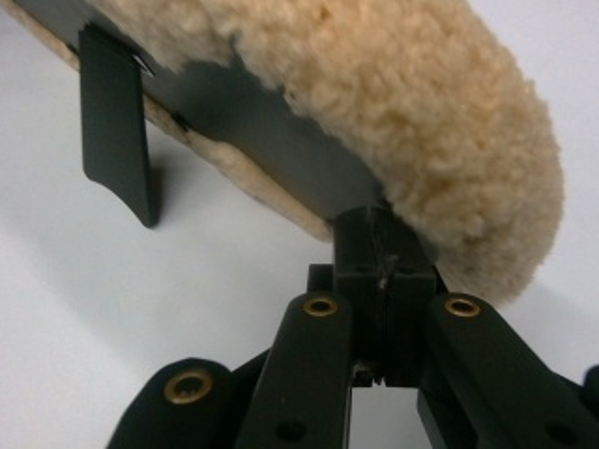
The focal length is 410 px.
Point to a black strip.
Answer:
(277, 141)

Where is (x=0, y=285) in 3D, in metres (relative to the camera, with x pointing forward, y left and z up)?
(0.170, 0.119, -0.024)

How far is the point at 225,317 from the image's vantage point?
161mm

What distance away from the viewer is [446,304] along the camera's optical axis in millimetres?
71

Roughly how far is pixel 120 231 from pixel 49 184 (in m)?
0.047

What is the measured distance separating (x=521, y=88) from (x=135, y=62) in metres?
0.124

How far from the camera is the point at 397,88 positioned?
0.188ft

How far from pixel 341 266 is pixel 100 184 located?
15.5 centimetres

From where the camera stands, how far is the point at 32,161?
205 mm

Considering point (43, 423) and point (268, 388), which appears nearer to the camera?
point (268, 388)

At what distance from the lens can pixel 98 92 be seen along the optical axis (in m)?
0.162

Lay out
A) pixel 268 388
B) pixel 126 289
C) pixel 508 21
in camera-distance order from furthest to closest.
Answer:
pixel 508 21, pixel 126 289, pixel 268 388

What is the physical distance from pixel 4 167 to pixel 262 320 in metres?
0.149

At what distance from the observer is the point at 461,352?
0.059 m

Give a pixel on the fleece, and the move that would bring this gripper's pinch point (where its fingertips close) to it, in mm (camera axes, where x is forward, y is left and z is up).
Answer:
[380,85], offset (-54, 5, 26)

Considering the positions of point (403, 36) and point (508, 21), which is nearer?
point (403, 36)

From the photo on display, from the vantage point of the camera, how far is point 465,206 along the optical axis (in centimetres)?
6.2

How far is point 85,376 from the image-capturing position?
150 mm

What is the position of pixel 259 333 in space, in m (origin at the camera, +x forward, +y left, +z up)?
(0.156, 0.015, -0.042)
